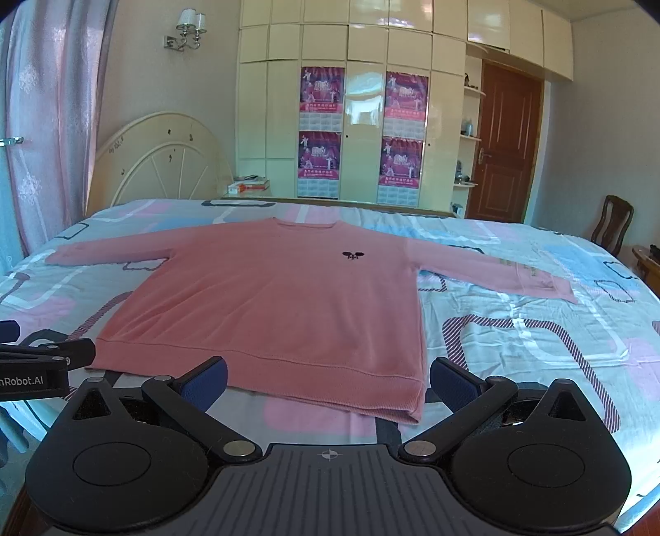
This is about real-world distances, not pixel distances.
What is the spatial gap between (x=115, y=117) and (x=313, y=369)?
1.511 meters

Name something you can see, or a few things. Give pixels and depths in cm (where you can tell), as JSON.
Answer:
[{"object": "brown door", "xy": [507, 149], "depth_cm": 281.8}, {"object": "pink long-sleeved sweater", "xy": [272, 305], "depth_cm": 44.3}, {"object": "wooden chair", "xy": [615, 225]}]

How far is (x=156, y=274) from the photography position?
507 millimetres

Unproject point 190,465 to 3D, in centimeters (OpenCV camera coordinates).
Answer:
(-2.7, 3.5, 4.8)

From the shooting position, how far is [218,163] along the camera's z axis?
2.208 metres

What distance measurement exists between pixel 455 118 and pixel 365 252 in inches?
98.94

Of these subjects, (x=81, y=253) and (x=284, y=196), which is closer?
(x=81, y=253)

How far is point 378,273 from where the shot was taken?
1.795 ft

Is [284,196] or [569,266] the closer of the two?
[569,266]

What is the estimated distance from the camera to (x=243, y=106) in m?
2.388

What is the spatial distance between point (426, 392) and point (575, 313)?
1.261 ft

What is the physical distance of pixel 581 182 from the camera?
213.6 centimetres

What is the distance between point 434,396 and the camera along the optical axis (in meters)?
0.302

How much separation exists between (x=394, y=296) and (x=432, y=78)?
2.662 m

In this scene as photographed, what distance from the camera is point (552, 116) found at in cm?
244.3

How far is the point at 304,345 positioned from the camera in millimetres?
369

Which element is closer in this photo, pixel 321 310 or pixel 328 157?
pixel 321 310

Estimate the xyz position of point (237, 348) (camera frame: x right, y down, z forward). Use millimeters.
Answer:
(-113, 75, 356)
